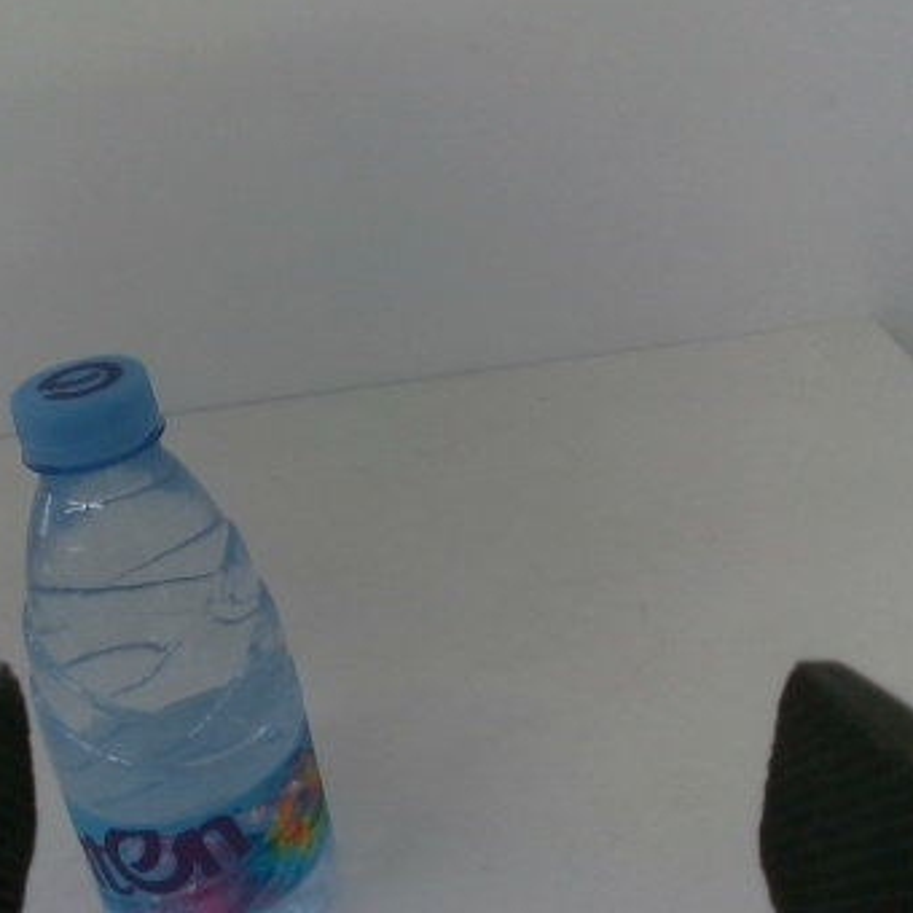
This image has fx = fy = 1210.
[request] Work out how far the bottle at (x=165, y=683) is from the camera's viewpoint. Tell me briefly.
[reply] The bottle at (x=165, y=683) has a depth from the camera of 0.280m.
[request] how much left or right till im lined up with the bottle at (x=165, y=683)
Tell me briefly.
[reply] The lateral offset of the bottle at (x=165, y=683) from the gripper fingertips is 0.047m left.
